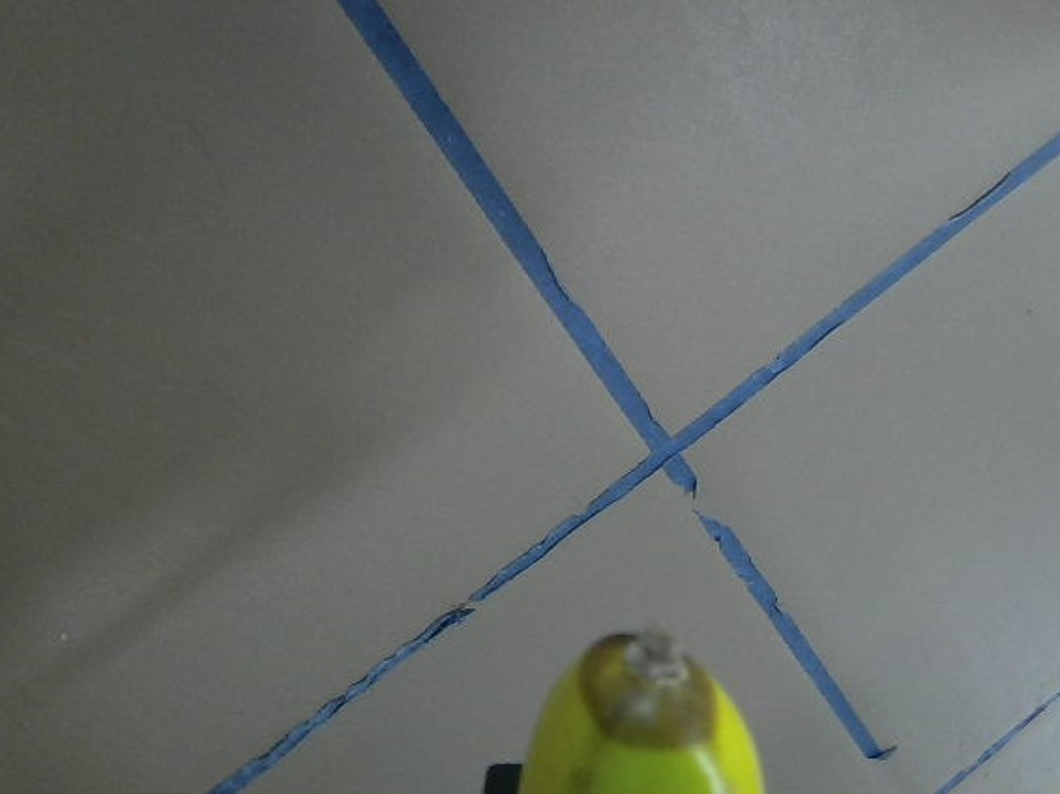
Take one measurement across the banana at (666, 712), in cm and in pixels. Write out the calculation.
Real span ~ 3.5 cm
Opposite edges: (542, 712), (738, 712)
Apparent span = 738 - 542 = 196 px
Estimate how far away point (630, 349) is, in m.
0.349
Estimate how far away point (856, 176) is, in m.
0.354
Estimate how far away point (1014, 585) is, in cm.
51.7
